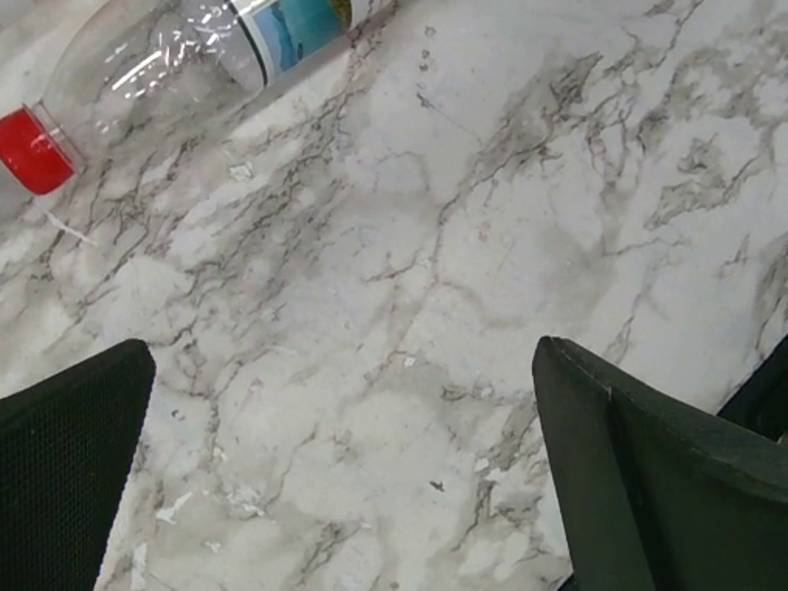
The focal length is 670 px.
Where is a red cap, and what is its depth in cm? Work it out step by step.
Location: (27, 149)
Edges: (9, 168), (51, 136)
Span in pixels = √((51 - 9)² + (168 - 136)²) = 53 px
True span ≈ 1.9 cm
Distance from the camera = focal length × true span / span in pixels = 670 × 1.9 / 53 = 24.0 cm
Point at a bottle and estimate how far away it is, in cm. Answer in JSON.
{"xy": [224, 17], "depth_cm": 25.4}
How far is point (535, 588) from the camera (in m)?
0.357
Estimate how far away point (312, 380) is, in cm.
32.4
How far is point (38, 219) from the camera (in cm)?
29.0
